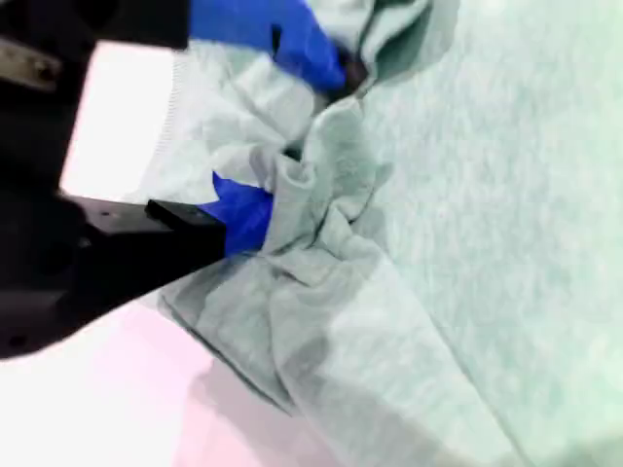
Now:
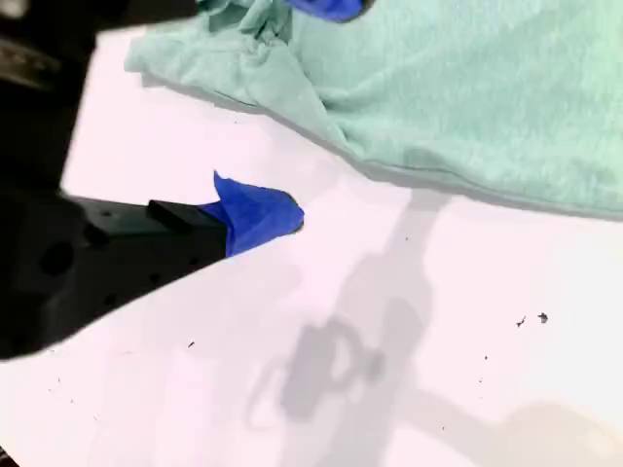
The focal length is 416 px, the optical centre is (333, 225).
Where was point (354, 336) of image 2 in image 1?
out of view
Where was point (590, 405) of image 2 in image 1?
out of view
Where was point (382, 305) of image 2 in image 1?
out of view
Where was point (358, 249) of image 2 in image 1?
out of view
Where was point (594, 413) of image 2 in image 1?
out of view
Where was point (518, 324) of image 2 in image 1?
out of view
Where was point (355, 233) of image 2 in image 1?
out of view
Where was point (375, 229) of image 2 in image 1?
out of view
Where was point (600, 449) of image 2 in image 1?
out of view
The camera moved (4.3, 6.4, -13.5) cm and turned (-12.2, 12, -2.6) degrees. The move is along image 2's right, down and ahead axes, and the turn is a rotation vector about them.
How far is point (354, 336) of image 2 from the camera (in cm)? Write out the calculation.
Match in image 1: out of view, so can't triangulate
Depth: about 18.6 cm
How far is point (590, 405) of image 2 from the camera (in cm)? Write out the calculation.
Match in image 1: out of view, so can't triangulate
Depth: about 13.7 cm
